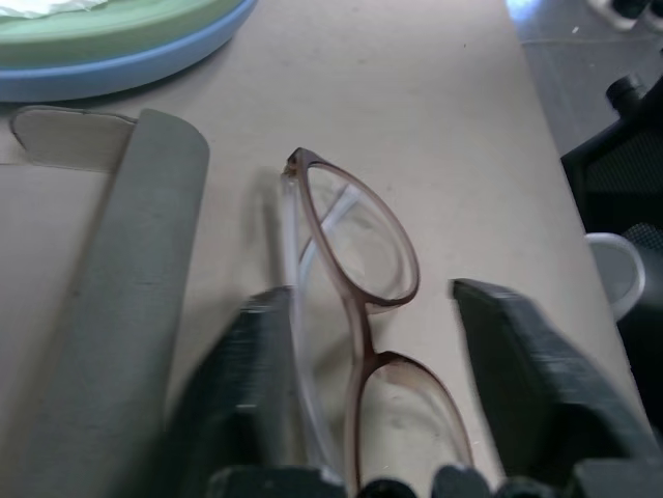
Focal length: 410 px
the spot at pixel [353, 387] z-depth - 10 cm.
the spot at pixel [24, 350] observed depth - 10 cm.
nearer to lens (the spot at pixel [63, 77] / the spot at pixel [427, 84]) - The spot at pixel [63, 77].
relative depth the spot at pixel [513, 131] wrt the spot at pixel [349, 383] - 6 cm.
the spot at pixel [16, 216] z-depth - 12 cm.
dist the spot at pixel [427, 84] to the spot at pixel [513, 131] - 4 cm.
